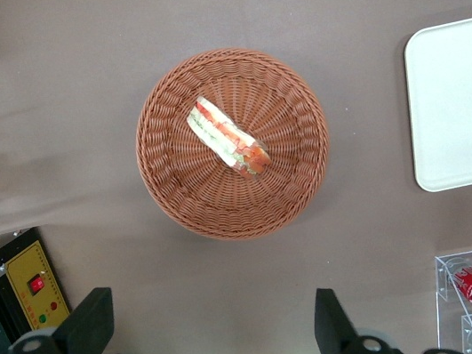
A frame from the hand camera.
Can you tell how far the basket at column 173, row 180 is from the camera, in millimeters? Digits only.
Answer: 577
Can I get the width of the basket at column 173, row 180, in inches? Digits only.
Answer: 11
